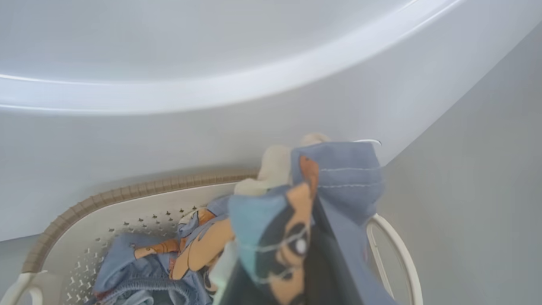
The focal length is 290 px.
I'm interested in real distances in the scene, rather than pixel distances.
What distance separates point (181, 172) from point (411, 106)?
0.763 ft

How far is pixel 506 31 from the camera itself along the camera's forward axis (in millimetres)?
205

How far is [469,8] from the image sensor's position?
0.569 ft

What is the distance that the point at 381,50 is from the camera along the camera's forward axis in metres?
0.195

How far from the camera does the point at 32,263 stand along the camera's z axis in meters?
0.227

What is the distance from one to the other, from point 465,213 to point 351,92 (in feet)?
1.200

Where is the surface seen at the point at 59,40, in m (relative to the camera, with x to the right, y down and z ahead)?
(-0.105, -0.055, 0.148)

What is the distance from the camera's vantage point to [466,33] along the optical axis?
19.5 centimetres

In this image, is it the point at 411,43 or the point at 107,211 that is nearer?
the point at 411,43

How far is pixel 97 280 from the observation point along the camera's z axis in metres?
0.276

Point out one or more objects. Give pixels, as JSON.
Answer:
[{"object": "clothes", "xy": [330, 177]}]

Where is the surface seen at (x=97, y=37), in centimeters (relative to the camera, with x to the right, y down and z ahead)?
(-8.8, -5.9, 15.2)

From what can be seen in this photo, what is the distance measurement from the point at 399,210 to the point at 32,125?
17.20 inches

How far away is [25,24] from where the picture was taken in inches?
5.33

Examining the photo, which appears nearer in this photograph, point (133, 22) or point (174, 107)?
point (133, 22)

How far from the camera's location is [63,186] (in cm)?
24.0

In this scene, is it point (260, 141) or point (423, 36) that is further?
point (260, 141)

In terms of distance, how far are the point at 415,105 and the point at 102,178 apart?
295 millimetres
